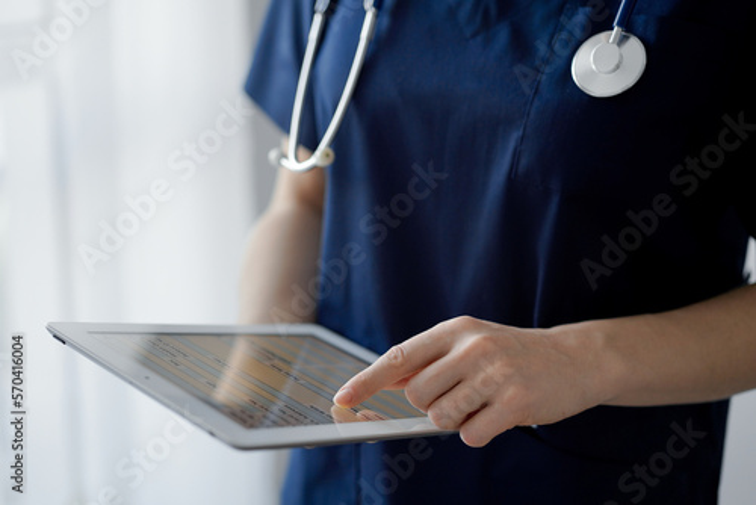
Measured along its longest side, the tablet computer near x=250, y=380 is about 0.240 m.
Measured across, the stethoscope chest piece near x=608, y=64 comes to 0.045 m.
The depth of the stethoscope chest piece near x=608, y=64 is 0.772 m.
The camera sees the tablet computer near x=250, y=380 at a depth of 0.776 m.
